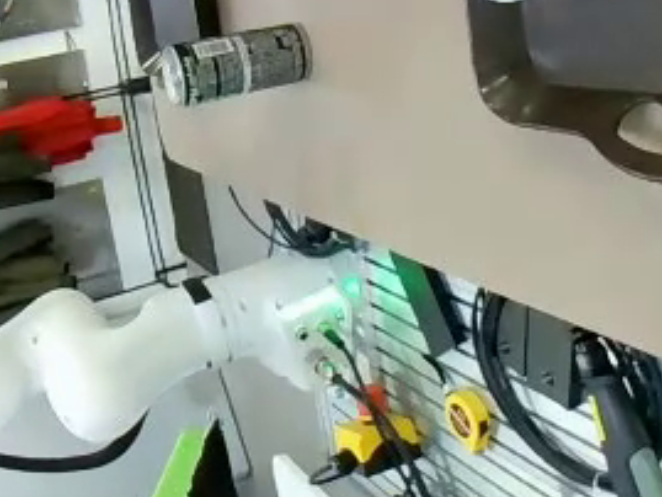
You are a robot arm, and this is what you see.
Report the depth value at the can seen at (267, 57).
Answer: approx. 705 millimetres
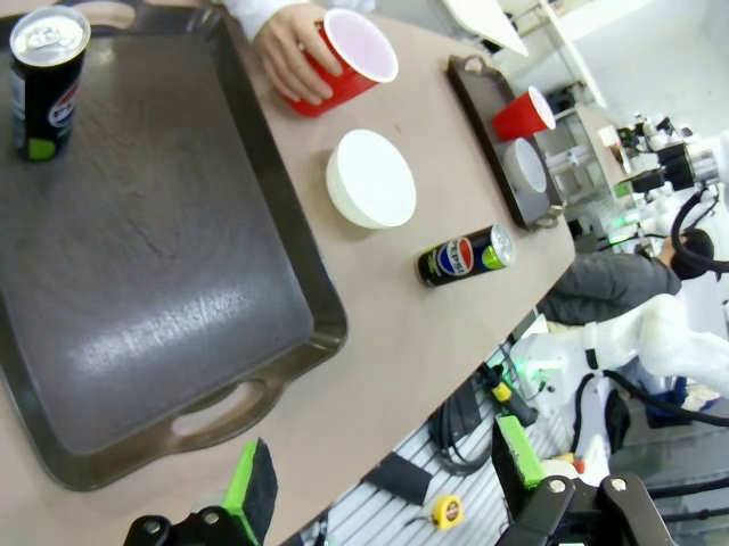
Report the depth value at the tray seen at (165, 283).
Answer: approx. 300 millimetres
